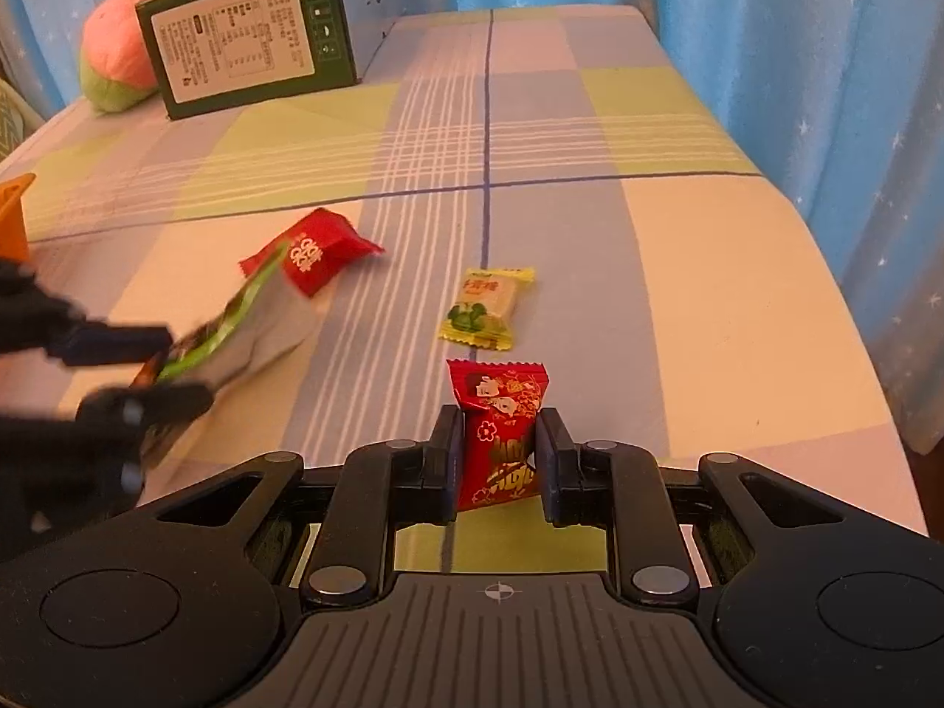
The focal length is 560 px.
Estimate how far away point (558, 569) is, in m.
0.159
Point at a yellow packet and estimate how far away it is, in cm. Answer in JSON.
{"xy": [477, 319], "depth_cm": 22.9}
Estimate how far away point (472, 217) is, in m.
0.294
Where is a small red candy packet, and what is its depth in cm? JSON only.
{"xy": [325, 242], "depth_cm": 25.6}
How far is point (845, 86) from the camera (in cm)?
58.3
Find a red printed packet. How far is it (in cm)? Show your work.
Position in the image: (501, 396)
Opposite edges: (497, 362), (507, 501)
Apparent size = √((507 − 497)² + (501 − 362)²) = 139 px
Physical size ≈ 3.8 cm
Distance from the camera = focal length × physical size / apparent size = 560 × 3.8 / 139 = 15.3 cm
